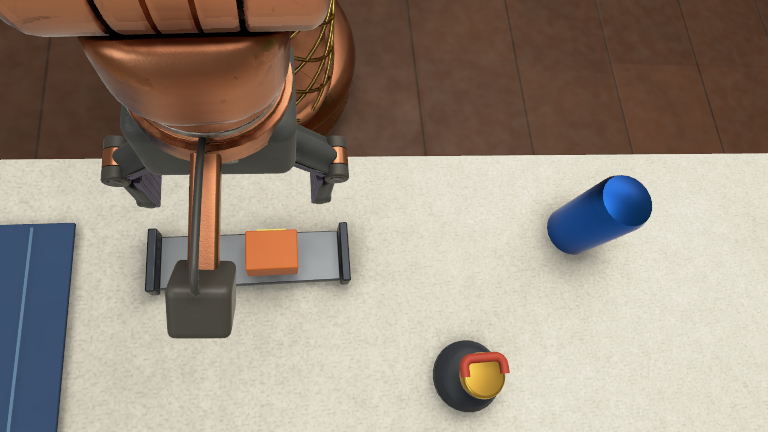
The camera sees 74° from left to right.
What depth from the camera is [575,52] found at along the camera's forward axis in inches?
66.93

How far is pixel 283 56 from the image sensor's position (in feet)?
0.54

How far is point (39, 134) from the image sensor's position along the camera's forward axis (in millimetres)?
1308

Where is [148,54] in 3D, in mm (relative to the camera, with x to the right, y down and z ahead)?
(-66, -45, 143)

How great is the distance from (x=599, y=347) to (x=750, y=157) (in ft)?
1.32

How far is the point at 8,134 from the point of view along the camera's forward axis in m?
1.29

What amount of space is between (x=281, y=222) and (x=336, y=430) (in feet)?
0.80

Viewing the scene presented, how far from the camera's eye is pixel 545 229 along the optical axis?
0.67 meters

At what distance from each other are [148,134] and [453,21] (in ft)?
5.23

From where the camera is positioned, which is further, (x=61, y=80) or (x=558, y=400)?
(x=61, y=80)

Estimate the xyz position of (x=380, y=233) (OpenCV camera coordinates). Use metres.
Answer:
(-0.004, 0.022, 0.631)

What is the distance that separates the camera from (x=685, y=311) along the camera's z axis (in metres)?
0.67

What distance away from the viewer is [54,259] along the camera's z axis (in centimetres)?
54.9

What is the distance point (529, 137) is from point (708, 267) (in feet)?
3.02

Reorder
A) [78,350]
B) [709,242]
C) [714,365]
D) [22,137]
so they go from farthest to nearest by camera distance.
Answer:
[22,137] → [709,242] → [714,365] → [78,350]

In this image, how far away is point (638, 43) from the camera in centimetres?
176.1

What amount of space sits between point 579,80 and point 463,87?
1.328 feet

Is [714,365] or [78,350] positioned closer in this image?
[78,350]

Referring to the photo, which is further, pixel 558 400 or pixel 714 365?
pixel 714 365

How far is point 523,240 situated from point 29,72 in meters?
1.38

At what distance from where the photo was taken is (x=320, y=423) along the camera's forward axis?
1.819 feet

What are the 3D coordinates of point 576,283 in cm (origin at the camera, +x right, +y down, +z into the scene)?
(24.8, 8.7, 65.8)

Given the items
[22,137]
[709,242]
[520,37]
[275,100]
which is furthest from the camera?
[520,37]
